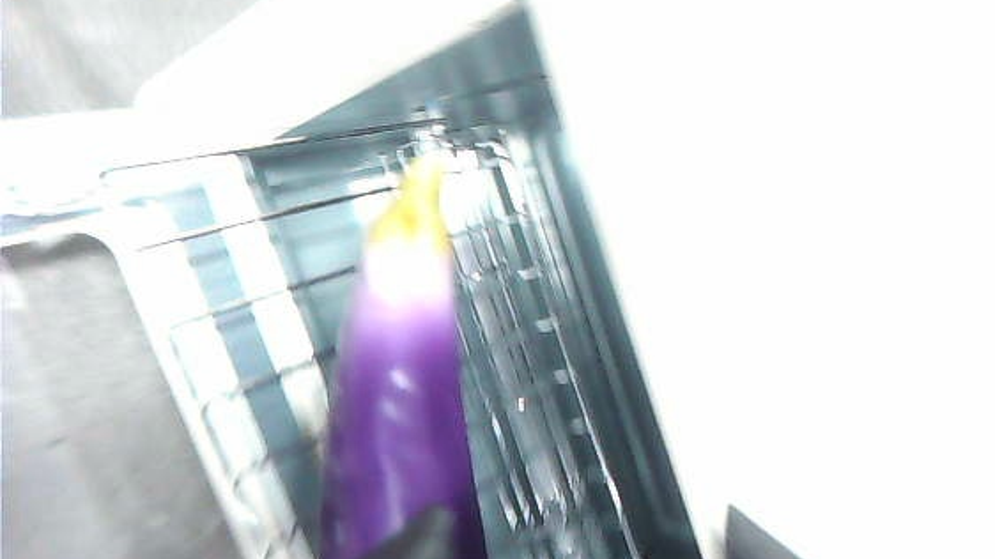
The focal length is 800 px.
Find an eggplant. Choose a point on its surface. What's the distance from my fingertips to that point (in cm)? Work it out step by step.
Where the fingertips would meet: pixel (586, 530), depth ≈ 12.3 cm
Eggplant: pixel (399, 460), depth ≈ 12.5 cm
Ahead = object depth - fingertip depth = 12.5 - 12.3 = 0.2 cm
Right of the fingertips ≈ -2.9 cm
Down from the fingertips ≈ -1.1 cm
Straight-line distance = sqrt(ahead^2 + right^2 + down^2) = sqrt(0.2^2 + (-2.9)^2 + (-1.1)^2) = 3.1 cm
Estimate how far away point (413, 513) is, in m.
0.120
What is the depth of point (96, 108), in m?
0.278
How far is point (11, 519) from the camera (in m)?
0.246
